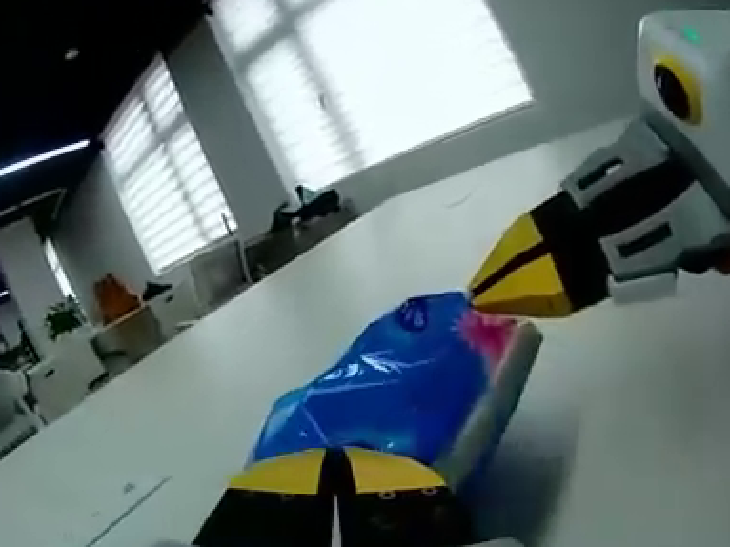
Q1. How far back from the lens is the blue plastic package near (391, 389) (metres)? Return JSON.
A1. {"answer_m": 0.14}

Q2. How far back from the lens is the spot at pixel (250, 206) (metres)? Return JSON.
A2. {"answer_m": 3.15}

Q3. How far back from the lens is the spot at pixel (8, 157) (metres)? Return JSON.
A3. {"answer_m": 3.01}

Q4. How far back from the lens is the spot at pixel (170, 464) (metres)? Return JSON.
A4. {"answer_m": 0.33}

